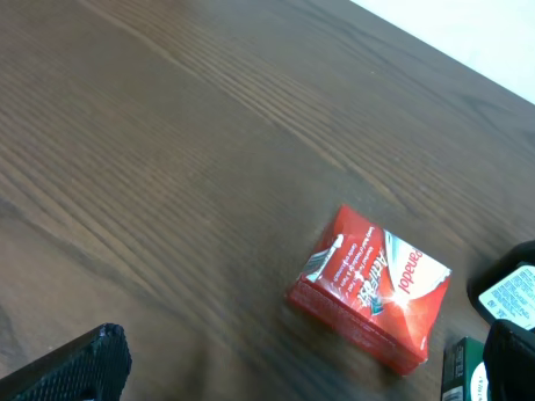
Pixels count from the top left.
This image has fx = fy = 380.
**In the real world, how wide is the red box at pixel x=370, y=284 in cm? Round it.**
about 8 cm

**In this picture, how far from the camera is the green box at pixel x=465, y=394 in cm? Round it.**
about 20 cm

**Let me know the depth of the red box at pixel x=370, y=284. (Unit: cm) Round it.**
about 22 cm

